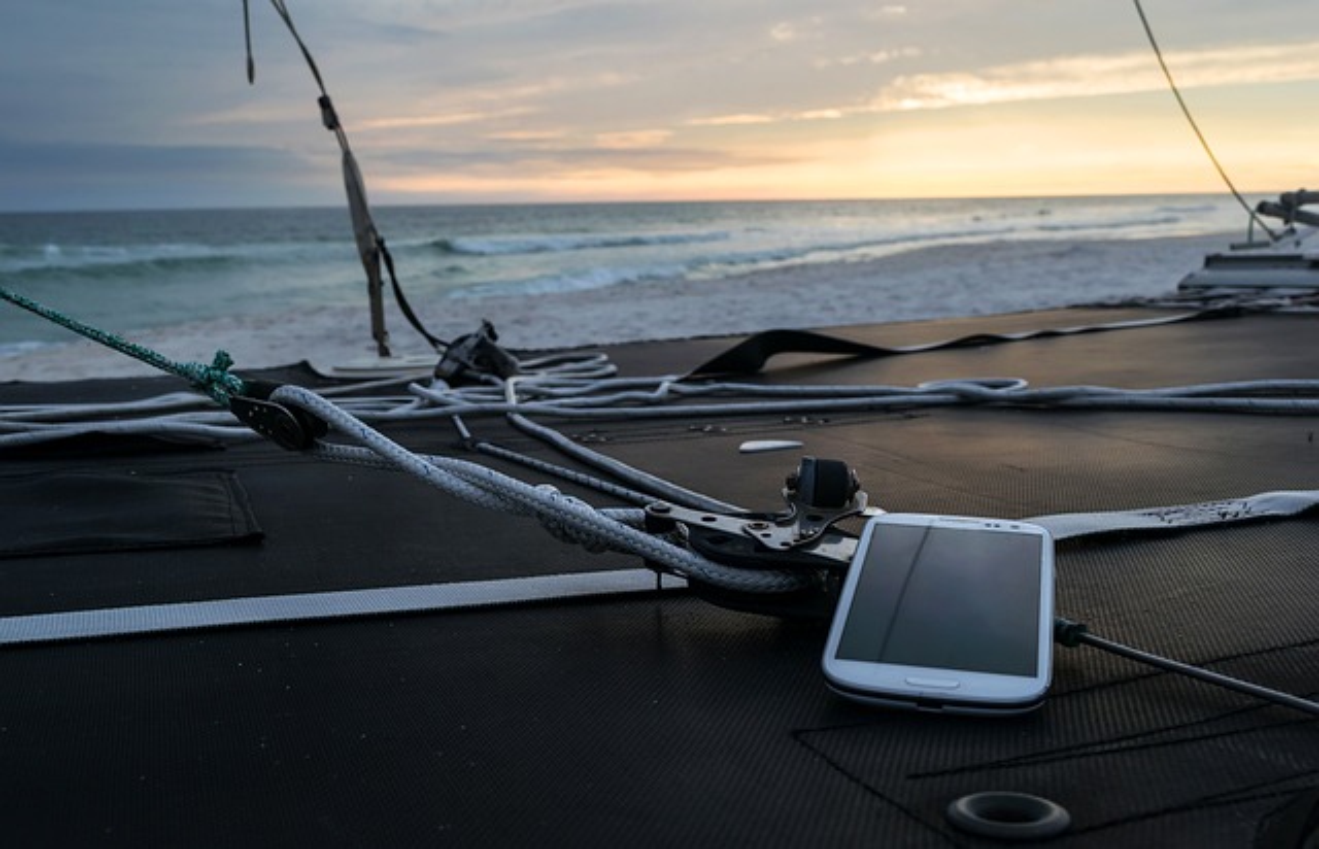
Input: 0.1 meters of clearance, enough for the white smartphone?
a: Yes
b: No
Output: a
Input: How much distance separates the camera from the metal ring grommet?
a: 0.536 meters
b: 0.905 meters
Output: a
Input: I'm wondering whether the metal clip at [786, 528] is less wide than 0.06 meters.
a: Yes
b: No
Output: a
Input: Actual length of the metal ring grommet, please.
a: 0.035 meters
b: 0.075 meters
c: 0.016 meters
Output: a
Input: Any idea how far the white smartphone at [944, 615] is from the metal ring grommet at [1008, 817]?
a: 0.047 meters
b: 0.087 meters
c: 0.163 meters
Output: b
